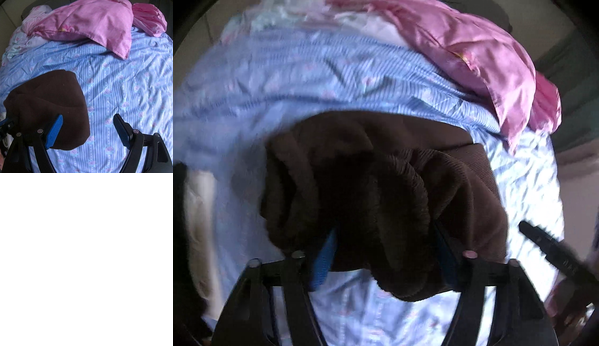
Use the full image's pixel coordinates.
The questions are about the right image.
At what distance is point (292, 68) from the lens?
0.190 m

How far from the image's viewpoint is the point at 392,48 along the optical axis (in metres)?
0.254

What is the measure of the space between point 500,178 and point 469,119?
0.494 ft

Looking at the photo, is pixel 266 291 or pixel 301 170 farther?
pixel 301 170

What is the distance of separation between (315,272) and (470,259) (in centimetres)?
7.6

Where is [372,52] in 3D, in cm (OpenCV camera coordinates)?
(-2.3, -23.6, 23.4)

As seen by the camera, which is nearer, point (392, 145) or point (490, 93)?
point (392, 145)

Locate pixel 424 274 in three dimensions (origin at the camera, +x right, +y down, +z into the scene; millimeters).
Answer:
(27, 62, 92)

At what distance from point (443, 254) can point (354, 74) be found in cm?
26.2

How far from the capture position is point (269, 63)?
0.181 metres

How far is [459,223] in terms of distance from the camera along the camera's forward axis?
11.0cm

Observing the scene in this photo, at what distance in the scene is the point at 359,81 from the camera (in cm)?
22.1

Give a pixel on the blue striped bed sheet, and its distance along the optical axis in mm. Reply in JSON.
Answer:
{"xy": [306, 74], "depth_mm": 197}

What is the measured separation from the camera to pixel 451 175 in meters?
0.111

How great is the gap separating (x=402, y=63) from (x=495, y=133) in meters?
0.258

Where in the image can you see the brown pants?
(386, 186)

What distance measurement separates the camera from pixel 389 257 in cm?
10.0

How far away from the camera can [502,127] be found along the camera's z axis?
298mm
